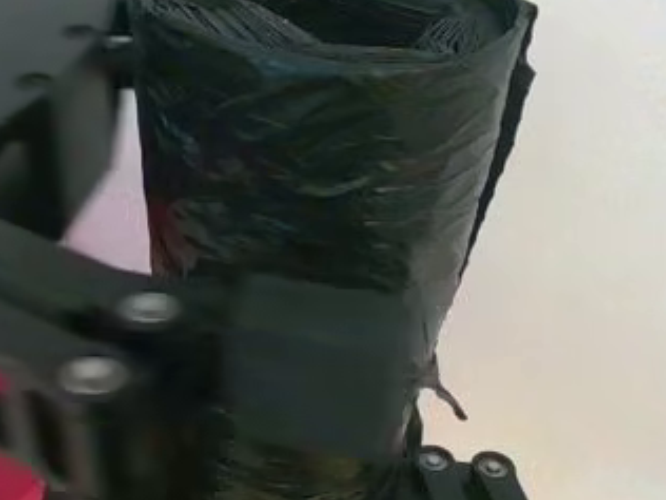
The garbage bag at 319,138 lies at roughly 0.10 m from the camera.
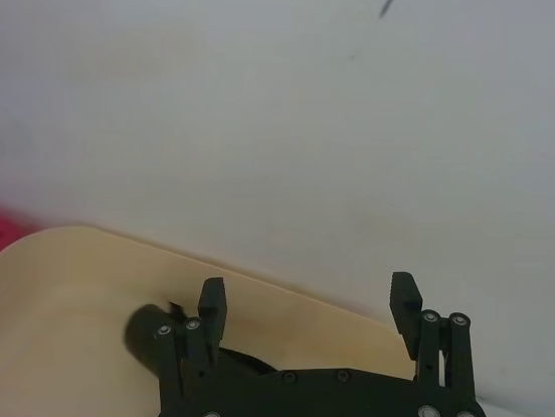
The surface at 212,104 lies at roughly 0.26 m from the camera.
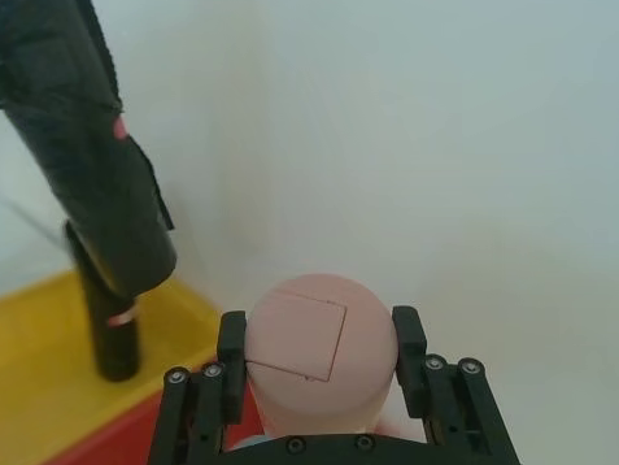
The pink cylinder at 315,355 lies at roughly 0.16 m from the camera.
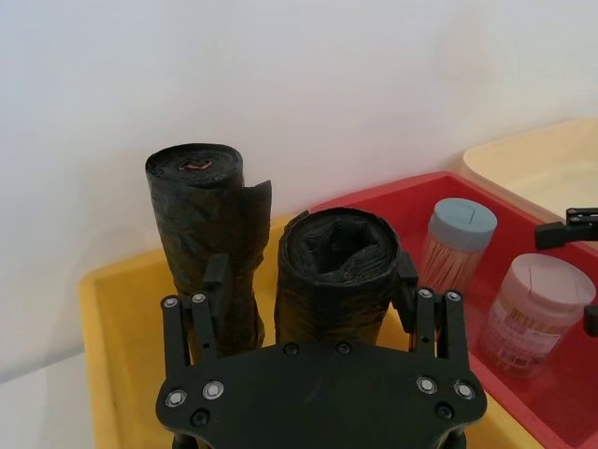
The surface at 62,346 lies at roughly 0.27 m from the camera.
